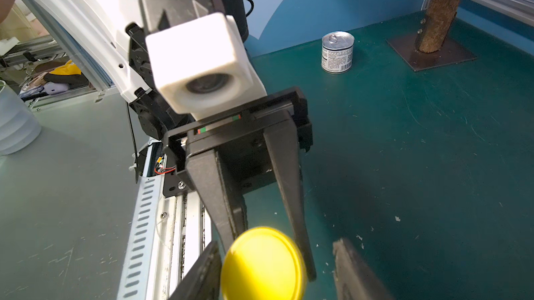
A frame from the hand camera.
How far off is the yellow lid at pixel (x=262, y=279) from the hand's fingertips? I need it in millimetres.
11 mm
